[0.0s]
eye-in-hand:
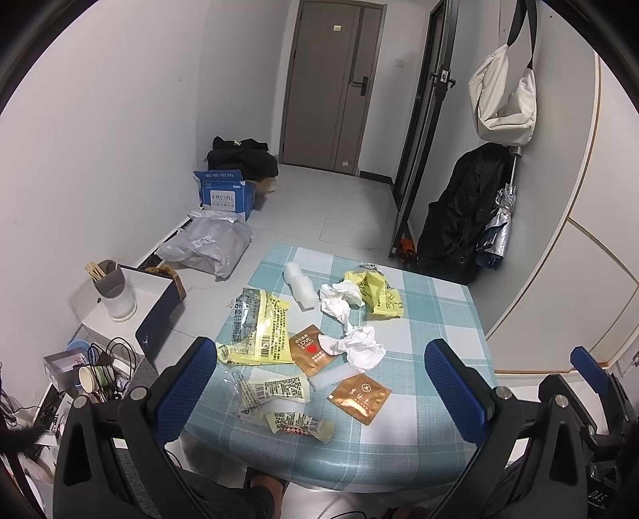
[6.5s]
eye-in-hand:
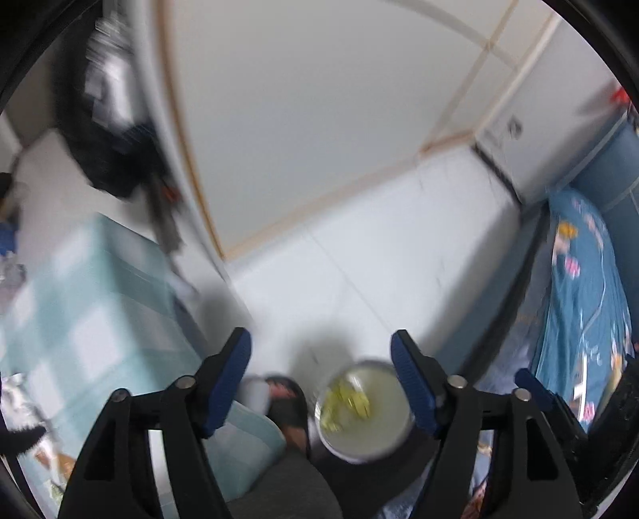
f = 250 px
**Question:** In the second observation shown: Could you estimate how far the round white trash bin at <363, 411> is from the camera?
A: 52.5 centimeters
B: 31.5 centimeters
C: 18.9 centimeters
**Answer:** A

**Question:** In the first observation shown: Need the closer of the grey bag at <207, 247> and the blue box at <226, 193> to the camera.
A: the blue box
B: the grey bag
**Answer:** B

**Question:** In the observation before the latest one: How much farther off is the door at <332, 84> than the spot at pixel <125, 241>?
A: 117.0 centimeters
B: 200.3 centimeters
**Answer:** A

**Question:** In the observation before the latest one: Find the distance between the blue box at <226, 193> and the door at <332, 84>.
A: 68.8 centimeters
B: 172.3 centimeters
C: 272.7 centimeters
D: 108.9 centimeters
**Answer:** B

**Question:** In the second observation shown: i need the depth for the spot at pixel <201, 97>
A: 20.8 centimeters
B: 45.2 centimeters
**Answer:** A

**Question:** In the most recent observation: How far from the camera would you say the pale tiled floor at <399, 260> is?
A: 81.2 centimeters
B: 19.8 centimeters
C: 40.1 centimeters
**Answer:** A

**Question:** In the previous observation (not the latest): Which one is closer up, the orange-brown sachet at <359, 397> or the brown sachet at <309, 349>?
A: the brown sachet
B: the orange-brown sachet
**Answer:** B

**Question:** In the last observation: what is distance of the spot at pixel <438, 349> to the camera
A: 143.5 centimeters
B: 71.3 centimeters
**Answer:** B

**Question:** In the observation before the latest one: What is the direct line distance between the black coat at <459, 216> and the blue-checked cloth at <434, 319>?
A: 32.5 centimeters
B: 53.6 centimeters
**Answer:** A

